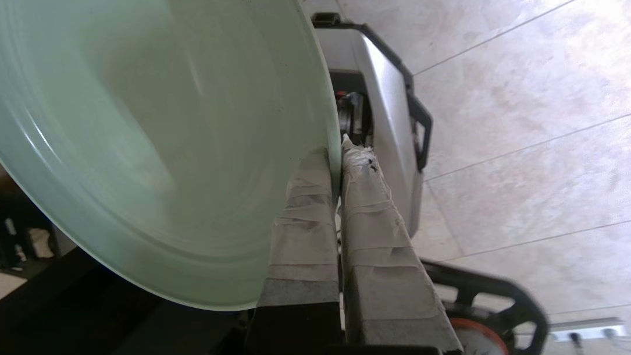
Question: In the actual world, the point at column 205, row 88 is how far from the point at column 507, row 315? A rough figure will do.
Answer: 35 cm

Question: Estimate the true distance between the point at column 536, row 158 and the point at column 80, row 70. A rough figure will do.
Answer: 118 cm

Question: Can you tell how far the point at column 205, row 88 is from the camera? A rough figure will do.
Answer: 17 cm

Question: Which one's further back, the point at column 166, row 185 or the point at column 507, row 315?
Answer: the point at column 507, row 315

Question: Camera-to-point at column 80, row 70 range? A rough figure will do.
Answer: 18 cm

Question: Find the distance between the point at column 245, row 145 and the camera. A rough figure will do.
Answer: 18 cm

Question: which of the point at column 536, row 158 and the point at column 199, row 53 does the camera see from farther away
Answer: the point at column 536, row 158

